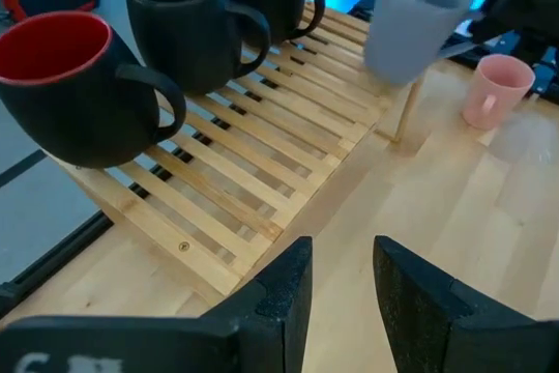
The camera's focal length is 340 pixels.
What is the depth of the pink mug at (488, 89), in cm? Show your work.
Real size ≈ 7.8 cm
Opposite edges: (472, 81), (516, 103)
Apparent size = √((516 − 472)² + (103 − 81)²) = 49 px
Depth = focal length × real size ÷ apparent size = 340 × 7.8 ÷ 49 = 54.1 cm
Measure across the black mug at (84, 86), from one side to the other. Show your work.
Real size ≈ 10.1 cm
Opposite edges: (36, 141), (124, 43)
Apparent size = √((124 − 36)² + (141 − 43)²) = 132 px
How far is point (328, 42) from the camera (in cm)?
44.5
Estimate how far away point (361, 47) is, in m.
0.440
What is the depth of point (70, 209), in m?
1.398
